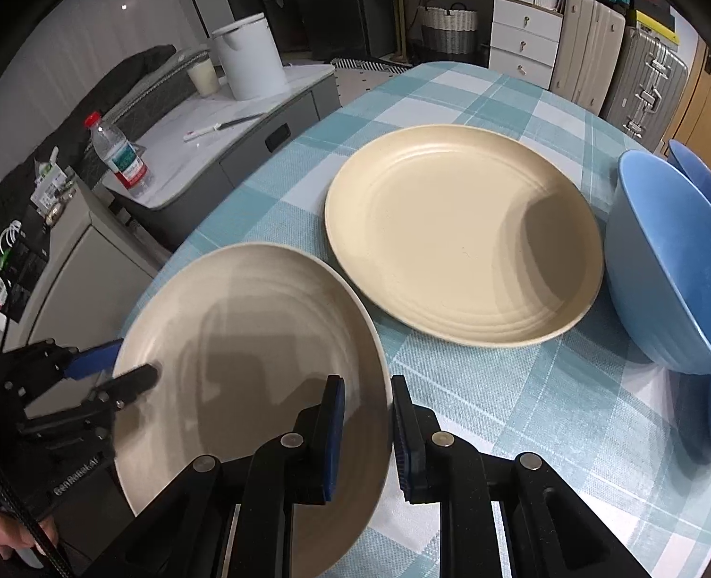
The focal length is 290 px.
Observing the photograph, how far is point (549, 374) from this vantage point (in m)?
0.139

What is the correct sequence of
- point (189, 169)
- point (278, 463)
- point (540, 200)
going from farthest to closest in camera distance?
point (189, 169) > point (540, 200) > point (278, 463)

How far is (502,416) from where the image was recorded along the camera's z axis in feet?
0.438

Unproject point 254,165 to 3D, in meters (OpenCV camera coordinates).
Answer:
(-0.216, -0.269, 0.558)

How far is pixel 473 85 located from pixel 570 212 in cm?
27.4

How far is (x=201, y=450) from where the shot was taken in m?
0.141

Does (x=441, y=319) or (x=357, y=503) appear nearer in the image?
(x=357, y=503)

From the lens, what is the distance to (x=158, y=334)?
16.8cm

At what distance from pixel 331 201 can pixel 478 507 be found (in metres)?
0.180

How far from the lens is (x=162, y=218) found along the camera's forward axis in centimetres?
45.7

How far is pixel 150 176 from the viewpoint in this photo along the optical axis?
459 mm

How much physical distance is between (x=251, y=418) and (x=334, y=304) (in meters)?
0.081

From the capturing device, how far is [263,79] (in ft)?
1.765

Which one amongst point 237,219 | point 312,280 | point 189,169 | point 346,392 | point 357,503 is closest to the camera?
point 357,503

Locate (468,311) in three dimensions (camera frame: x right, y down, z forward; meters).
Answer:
(0.066, 0.013, 0.162)

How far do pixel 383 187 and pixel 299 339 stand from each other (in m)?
0.129

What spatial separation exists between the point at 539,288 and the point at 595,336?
0.055 metres

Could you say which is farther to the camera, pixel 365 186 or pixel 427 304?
pixel 365 186

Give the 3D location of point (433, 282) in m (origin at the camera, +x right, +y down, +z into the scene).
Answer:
(0.048, -0.004, 0.173)

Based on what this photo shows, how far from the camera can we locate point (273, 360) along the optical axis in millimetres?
157

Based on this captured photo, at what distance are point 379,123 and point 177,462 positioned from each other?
0.351m

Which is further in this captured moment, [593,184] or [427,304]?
[593,184]

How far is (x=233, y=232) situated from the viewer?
0.223 metres
